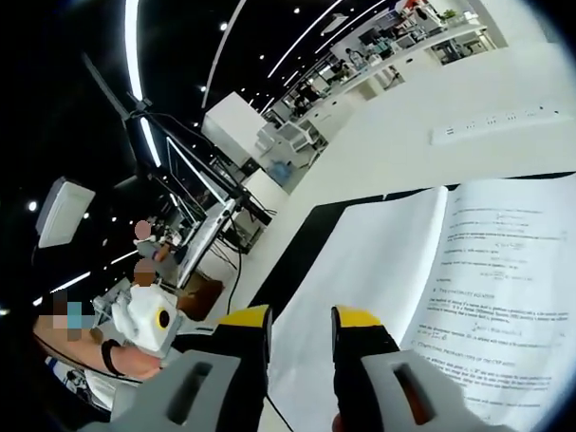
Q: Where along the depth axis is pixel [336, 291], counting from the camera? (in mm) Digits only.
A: 217
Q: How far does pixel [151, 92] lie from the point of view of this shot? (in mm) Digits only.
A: 2194
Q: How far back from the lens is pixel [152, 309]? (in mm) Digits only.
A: 173
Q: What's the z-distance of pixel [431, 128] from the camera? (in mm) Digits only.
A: 279
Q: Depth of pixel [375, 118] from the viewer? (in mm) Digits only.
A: 556
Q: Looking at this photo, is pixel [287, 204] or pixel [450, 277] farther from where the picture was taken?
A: pixel [287, 204]
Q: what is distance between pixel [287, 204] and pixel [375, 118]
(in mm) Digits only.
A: 408
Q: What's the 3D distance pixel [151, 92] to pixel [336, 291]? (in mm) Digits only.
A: 3665
